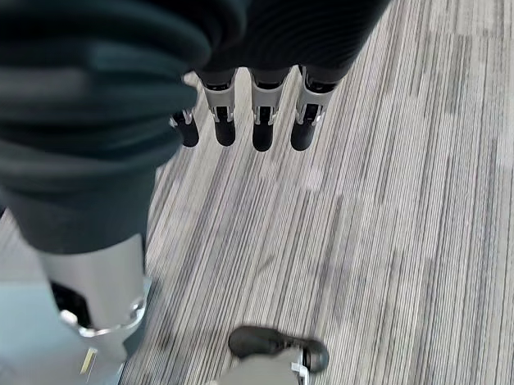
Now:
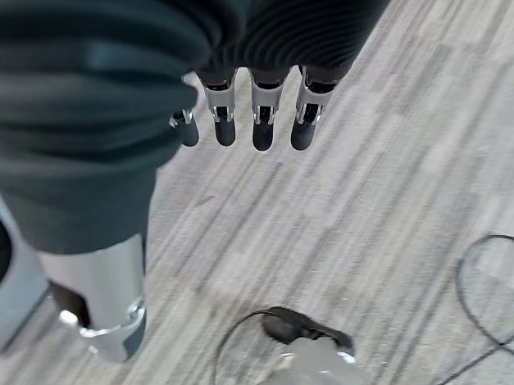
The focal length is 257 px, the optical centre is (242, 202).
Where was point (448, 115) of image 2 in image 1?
[498, 104]
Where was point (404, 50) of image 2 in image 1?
[423, 49]
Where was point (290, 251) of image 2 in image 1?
[390, 302]
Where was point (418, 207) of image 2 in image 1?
[513, 209]
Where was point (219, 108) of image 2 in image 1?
on the gripper
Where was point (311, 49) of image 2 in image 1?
on the gripper
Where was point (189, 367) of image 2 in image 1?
out of view
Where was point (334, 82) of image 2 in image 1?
on the gripper
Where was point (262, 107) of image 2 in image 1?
on the gripper
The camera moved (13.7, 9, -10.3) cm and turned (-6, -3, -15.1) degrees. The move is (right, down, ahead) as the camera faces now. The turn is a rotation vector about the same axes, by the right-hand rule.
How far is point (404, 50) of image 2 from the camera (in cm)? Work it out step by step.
Same point in image 1: (423, 49)
Lens distortion: small
With the camera's turn undone = (423, 49) rotated by (6, 3, 15.1) degrees = (498, 64)
Shift in x = 498 - 404 = 94 px
Pixels from centre = 498 - 242 = 256 px
Depth = (focal length × move right - pixels from centre × move ahead) / shift = (257 × 13.7 - 256 × (-10.3)) / 94 = (3520.9 - (-2636.8)) / 94 = 6157.7 / 94 = 65.5 cm
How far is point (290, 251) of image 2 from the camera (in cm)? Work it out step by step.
Same point in image 1: (390, 302)
Lens distortion: small
With the camera's turn undone = (390, 302) rotated by (6, 3, 15.1) degrees = (374, 311)
Shift in x = 374 - 290 = 84 px
Pixels from centre = 374 - 242 = 132 px
Depth = (focal length × move right - pixels from centre × move ahead) / shift = (257 × 13.7 - 132 × (-10.3)) / 84 = (3520.9 - (-1359.6)) / 84 = 4880.5 / 84 = 58.1 cm
